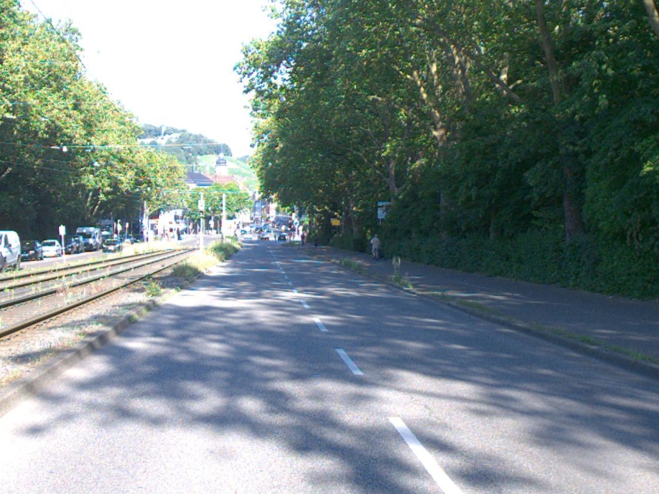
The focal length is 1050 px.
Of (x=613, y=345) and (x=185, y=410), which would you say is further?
(x=613, y=345)

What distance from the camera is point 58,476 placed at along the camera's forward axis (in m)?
6.80

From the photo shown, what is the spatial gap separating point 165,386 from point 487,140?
25.4 meters

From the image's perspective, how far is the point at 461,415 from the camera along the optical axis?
31.8ft

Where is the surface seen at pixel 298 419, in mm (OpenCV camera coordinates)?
(-279, 1454, 9295)

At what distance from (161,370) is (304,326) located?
280 inches

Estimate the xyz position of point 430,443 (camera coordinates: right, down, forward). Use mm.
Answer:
(787, 1458, 8240)

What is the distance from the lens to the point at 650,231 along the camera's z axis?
1031 inches

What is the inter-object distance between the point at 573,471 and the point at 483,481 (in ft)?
2.75

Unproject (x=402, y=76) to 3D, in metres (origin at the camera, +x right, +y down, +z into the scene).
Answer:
(3.71, -8.32, 53.76)

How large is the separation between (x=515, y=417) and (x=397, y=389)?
6.35ft

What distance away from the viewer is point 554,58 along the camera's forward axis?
103ft

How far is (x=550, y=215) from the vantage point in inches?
1371

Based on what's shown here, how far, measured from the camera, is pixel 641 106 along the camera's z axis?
920 inches

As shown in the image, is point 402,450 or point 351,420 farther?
point 351,420

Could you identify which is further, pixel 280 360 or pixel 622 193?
pixel 622 193

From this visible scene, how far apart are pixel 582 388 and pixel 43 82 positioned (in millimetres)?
70231

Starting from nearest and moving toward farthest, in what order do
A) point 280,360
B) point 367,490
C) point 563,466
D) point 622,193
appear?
point 367,490 → point 563,466 → point 280,360 → point 622,193

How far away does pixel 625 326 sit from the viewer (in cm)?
1818

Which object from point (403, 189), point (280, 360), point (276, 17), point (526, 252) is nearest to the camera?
point (280, 360)

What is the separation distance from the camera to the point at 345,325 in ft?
65.2

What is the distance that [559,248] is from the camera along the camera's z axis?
1293 inches

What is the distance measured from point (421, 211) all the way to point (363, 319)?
37.8m
